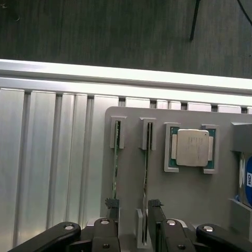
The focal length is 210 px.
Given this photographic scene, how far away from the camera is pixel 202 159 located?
0.796ft

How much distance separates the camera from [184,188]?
0.253 metres

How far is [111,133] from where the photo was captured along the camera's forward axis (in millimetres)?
252

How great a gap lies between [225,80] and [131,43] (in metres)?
0.926

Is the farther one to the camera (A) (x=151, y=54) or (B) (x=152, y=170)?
(A) (x=151, y=54)

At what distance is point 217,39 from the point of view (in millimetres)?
1136

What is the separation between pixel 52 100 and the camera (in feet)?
0.844

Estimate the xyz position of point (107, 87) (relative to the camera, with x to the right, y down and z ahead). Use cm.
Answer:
(-2.4, -4.9, 26.2)

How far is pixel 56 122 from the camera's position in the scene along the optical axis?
258 mm

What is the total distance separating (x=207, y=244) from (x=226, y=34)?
129.6 centimetres

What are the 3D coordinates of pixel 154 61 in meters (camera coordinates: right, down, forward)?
(0.155, -0.347, 1.110)

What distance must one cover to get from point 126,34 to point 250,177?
1.042 metres

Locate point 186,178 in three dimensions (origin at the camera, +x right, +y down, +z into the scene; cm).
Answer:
(7.4, 6.5, 25.4)

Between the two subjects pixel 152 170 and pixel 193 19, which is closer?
pixel 152 170

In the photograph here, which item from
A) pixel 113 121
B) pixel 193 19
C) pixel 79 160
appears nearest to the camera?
pixel 113 121

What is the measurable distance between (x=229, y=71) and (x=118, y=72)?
1.064 m

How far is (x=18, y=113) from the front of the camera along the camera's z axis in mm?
255

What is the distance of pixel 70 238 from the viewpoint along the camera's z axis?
0.088 m

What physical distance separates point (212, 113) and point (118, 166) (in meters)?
0.136

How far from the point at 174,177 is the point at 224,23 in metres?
1.195

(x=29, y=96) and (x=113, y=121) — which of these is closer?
(x=113, y=121)

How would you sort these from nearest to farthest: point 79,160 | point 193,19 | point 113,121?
point 113,121, point 79,160, point 193,19

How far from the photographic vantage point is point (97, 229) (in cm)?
9.3
